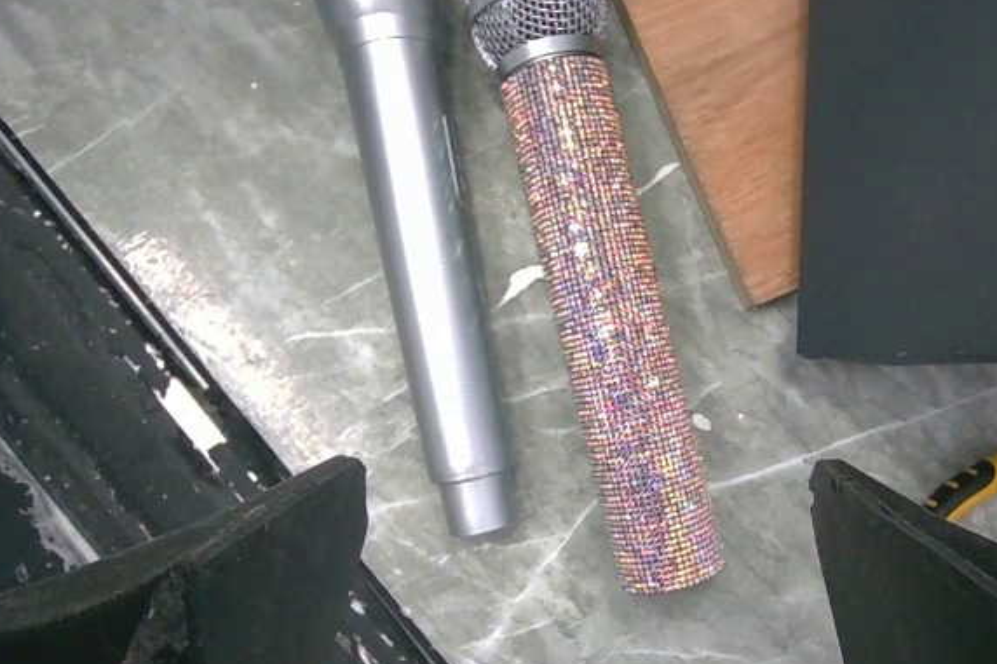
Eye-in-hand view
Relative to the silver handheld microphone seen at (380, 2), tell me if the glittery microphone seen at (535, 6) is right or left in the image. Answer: right
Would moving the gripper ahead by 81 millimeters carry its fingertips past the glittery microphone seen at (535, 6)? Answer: no
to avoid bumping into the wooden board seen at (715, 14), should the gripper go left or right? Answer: left
